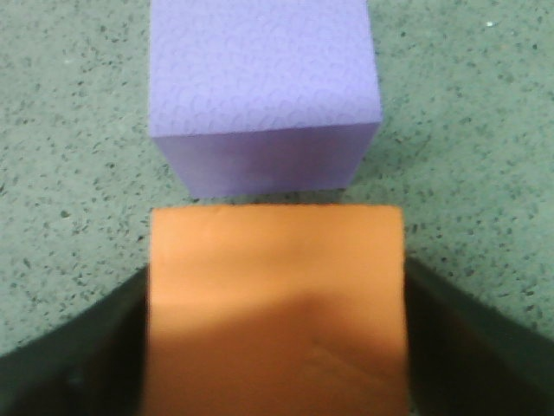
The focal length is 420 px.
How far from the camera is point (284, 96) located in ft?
0.363

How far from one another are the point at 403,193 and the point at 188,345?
0.108 m

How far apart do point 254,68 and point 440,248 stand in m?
0.097

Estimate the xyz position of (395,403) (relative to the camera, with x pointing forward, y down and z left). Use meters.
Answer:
(0.086, 0.043, -0.024)

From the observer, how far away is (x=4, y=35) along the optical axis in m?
0.188

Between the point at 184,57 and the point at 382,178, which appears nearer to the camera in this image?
the point at 184,57

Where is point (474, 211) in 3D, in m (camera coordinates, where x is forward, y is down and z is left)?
(0.162, 0.008, -0.075)

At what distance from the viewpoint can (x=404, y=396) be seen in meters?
0.086

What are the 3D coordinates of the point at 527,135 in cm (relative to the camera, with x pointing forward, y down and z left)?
(17.1, -2.1, -10.0)

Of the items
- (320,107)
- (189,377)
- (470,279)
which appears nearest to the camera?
(189,377)

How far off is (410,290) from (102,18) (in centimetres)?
17.3

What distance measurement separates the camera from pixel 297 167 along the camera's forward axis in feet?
0.452

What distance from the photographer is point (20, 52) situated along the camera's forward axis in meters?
0.185

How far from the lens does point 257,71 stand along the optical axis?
11.3 centimetres

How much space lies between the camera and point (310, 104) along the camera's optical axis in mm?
110

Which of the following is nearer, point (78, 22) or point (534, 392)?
point (534, 392)

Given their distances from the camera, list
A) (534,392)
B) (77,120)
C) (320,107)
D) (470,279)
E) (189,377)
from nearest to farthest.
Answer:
(534,392) → (189,377) → (320,107) → (470,279) → (77,120)

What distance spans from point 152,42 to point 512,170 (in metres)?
0.139

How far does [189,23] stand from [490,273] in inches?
5.22

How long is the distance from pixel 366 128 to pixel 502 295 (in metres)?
0.089

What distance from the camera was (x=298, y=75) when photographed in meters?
0.112

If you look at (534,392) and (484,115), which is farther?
(484,115)

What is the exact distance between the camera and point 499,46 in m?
0.183
